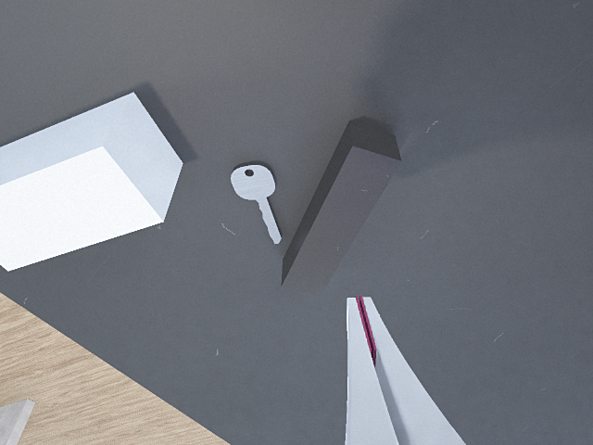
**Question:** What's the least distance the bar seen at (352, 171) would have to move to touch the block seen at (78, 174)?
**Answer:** About 0.06 m

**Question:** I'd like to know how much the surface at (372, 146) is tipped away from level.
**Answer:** About 89 degrees

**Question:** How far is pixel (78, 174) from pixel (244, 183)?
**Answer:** About 0.07 m

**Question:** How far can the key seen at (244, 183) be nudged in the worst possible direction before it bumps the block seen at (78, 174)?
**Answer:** About 0.02 m

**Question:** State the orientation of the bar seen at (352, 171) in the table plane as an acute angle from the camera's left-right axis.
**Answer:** About 71 degrees

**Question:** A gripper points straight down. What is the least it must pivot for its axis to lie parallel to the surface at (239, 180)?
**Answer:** About 90 degrees

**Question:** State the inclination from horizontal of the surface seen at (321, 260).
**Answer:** About 0 degrees

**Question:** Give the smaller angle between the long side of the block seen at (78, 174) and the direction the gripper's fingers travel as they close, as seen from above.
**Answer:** About 22 degrees

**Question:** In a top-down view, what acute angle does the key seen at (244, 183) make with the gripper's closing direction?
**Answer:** About 77 degrees

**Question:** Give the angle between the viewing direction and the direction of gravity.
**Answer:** About 42 degrees

